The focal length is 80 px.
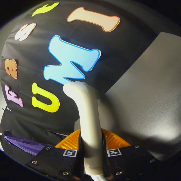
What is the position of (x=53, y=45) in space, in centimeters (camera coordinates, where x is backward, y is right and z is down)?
(-36.8, -21.1, -29.7)

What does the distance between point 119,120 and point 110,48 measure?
0.393 meters

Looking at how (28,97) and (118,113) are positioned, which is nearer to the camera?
(118,113)

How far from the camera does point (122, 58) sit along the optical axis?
39.8 centimetres

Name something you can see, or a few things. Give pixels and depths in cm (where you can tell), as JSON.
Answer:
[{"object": "plain grey wall", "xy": [169, 83]}, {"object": "booth wall", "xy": [129, 47], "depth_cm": 35.7}, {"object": "ribbed hose", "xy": [100, 177]}, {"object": "garment steamer", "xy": [89, 120]}]

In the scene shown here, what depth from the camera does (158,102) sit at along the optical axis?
100mm

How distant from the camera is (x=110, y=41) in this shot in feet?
1.155

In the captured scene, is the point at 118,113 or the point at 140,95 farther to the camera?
the point at 118,113

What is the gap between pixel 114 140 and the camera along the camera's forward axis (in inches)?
3.63

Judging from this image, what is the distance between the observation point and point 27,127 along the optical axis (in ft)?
2.673

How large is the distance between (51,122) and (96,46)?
0.939 m

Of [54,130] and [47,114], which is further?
[54,130]

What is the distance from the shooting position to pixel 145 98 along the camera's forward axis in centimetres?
12.6

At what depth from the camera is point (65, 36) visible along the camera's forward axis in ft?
1.124

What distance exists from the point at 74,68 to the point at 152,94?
0.420m

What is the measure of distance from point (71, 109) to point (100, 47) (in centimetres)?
55.3

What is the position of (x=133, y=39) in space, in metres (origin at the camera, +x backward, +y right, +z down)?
(-0.322, 0.237, -0.330)

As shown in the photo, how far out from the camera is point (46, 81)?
20.37 inches
